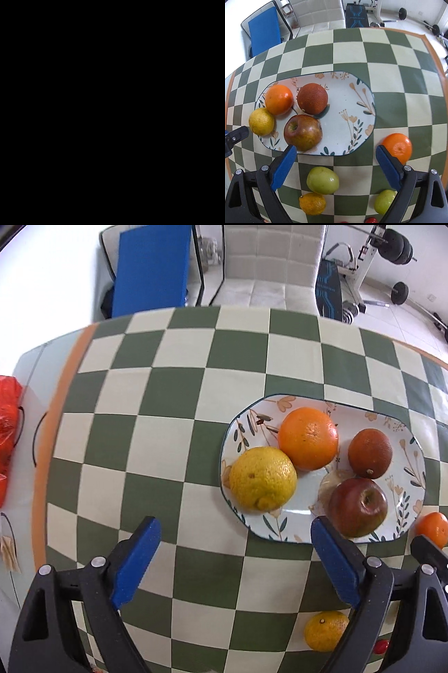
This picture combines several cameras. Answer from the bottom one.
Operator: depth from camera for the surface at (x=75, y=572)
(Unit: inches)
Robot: 2.5 in.
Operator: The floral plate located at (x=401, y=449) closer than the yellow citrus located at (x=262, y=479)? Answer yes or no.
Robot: no
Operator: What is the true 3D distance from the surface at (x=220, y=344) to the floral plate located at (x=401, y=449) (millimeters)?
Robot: Best guess: 289 mm.
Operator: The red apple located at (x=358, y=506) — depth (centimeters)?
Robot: 16.0 cm or so.
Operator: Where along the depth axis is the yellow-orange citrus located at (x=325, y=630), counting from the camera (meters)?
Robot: Close to 0.144 m.
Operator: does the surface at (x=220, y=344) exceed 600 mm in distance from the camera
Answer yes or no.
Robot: no
